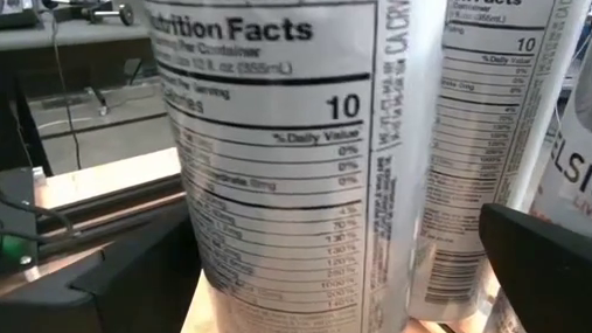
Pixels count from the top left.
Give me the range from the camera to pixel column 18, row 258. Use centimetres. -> around 39.9 centimetres
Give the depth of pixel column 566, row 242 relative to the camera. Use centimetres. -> around 7.6 centimetres
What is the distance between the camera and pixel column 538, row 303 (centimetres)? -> around 8.1 centimetres
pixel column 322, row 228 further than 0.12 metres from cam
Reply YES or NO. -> NO
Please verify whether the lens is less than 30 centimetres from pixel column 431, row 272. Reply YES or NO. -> YES
